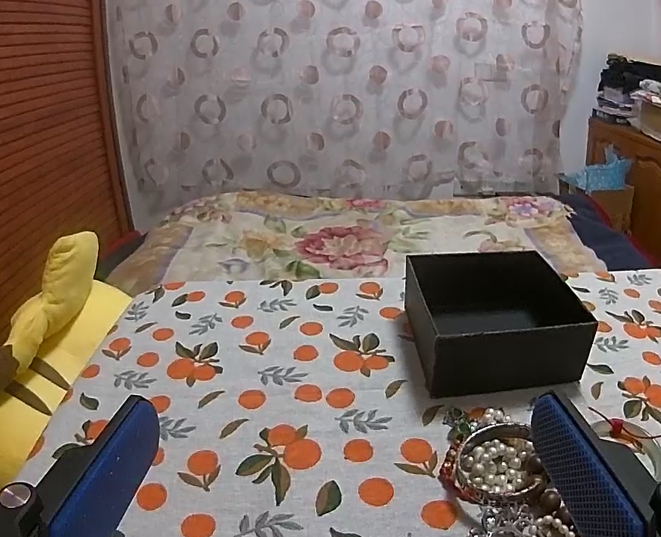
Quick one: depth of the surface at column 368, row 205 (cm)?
About 153.0 centimeters.

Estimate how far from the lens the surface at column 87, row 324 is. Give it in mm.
586 millimeters or so.

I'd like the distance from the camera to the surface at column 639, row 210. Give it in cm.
About 172.2 centimeters from the camera.

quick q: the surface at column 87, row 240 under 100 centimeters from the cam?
yes

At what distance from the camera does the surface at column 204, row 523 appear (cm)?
About 23.3 centimeters.

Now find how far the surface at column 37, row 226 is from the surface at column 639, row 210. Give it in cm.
Approximately 222.0 centimeters.

